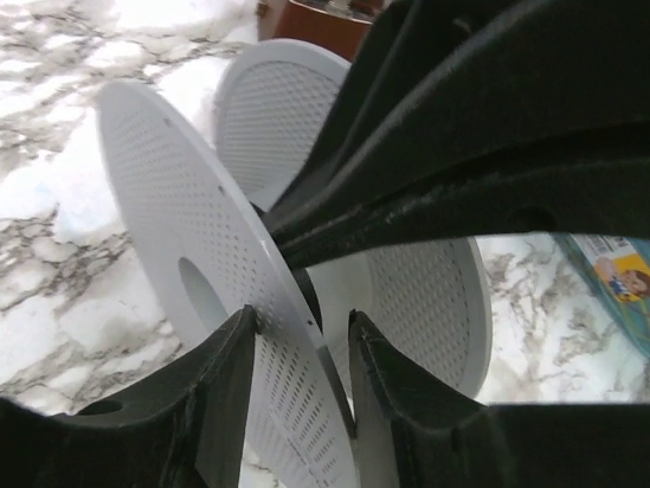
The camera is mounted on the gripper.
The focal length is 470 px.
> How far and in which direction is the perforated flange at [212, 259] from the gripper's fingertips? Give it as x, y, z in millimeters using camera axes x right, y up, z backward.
(-31, 20, -9)
